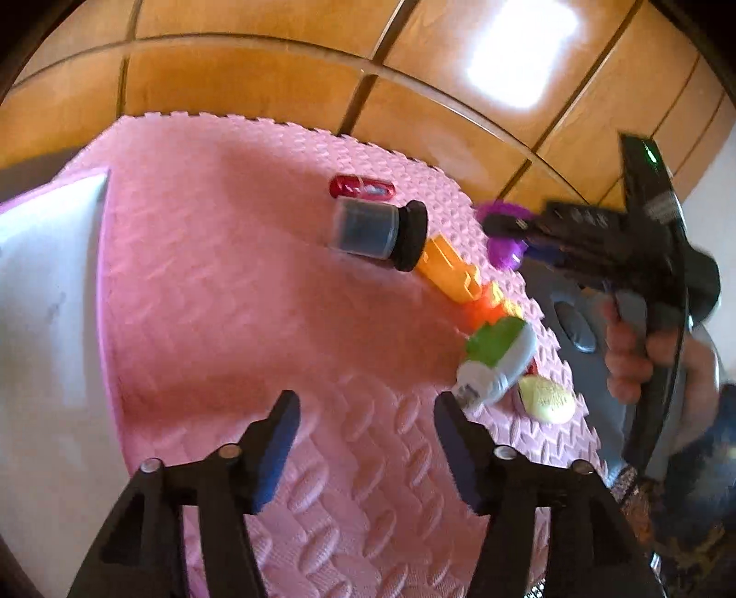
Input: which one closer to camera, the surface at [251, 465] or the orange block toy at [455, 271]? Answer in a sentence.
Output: Of the two, the surface at [251, 465] and the orange block toy at [455, 271], the one nearest the camera is the surface at [251, 465].
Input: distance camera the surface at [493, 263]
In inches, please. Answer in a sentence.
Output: The estimated depth of the surface at [493, 263] from the camera is 7.6 in.
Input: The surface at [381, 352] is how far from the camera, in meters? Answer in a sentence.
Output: The estimated depth of the surface at [381, 352] from the camera is 0.178 m.
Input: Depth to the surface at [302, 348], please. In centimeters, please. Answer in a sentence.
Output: The camera sees the surface at [302, 348] at a depth of 15.7 cm.
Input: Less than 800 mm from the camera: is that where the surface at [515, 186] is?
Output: Yes.
